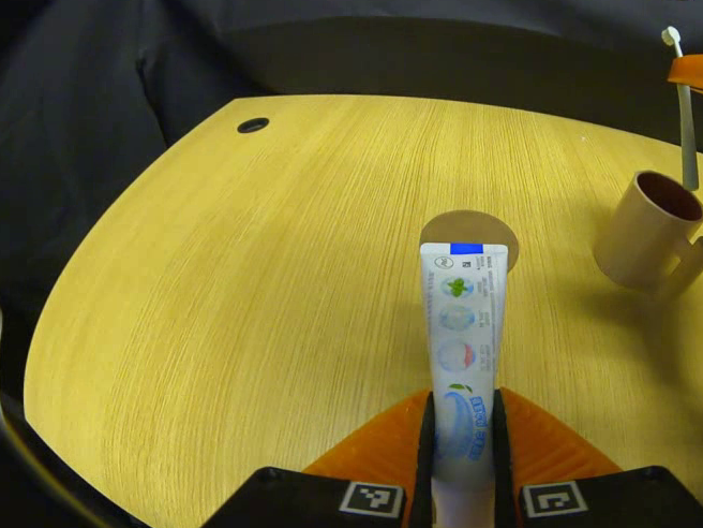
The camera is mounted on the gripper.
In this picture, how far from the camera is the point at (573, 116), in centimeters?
43.8 centimeters.
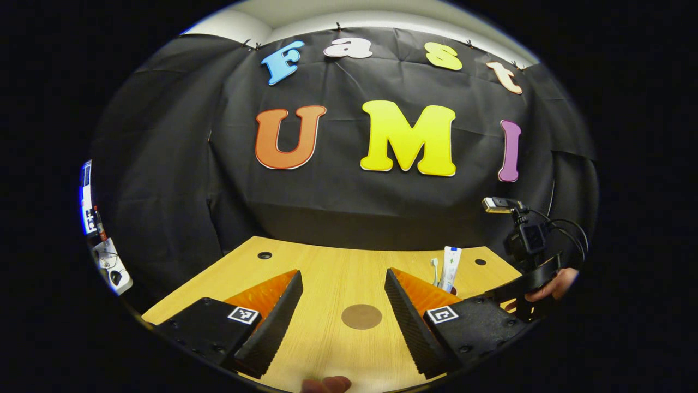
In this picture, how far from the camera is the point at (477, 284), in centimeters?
37.3 centimeters.
